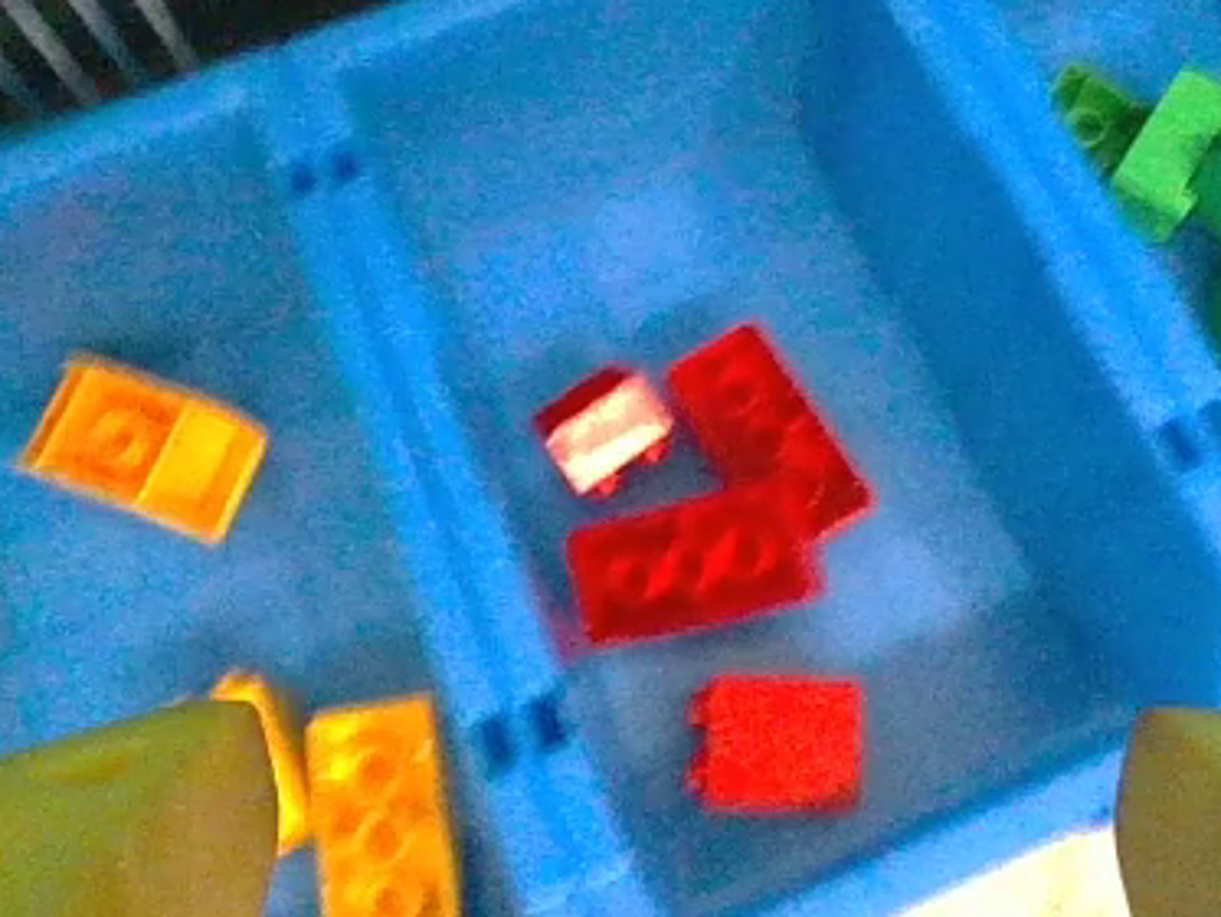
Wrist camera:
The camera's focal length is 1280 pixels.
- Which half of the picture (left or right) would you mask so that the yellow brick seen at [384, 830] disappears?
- Left.
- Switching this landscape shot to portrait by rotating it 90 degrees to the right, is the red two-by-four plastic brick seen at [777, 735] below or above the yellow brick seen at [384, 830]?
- Below.
